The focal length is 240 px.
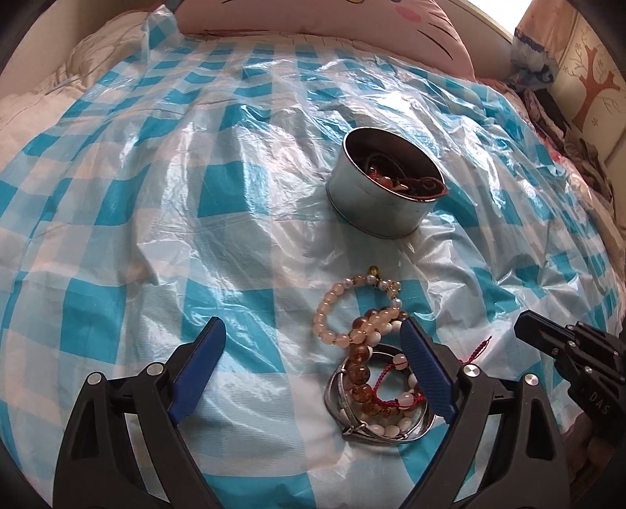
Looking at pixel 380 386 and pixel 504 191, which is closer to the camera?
pixel 380 386

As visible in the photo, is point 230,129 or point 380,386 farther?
point 230,129

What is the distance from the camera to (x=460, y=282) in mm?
173

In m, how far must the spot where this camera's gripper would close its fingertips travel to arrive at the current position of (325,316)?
0.02

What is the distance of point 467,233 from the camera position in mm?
217

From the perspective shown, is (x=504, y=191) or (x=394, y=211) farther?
(x=504, y=191)

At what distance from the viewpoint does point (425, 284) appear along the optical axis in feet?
0.57

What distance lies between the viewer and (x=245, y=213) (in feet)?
0.55

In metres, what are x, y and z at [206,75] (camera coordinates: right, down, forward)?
(-0.201, -0.346, 0.336)

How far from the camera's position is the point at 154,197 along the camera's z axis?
153 mm

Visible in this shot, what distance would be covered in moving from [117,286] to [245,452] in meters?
0.13

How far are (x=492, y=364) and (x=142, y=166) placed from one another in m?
0.34

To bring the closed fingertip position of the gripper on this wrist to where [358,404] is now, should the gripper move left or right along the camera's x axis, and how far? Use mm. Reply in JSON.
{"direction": "right", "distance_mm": 26}

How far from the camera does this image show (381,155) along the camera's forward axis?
22.5 cm

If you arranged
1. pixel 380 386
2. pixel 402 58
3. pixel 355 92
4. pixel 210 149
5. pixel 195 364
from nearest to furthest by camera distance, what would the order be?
pixel 195 364 → pixel 380 386 → pixel 210 149 → pixel 355 92 → pixel 402 58

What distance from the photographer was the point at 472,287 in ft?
0.55

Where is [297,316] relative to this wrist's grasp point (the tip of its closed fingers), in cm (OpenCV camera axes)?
(-0.8, 0.3, 1.3)

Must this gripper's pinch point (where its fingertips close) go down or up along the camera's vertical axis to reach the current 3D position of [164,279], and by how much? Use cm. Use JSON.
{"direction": "up", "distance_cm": 2.1}

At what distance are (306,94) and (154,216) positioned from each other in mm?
284

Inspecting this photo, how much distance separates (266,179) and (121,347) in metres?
0.17

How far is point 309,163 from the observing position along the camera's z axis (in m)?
0.22

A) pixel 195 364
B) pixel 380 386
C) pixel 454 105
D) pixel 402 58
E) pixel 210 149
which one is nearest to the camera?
pixel 195 364

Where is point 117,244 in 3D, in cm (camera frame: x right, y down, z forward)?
(-14.8, -0.8, 14.1)

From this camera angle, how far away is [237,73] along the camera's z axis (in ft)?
1.14

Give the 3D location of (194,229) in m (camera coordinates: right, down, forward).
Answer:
(-0.083, -0.018, 0.157)

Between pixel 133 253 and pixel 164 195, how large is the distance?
0.175ft

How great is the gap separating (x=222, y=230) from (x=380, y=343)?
129 mm
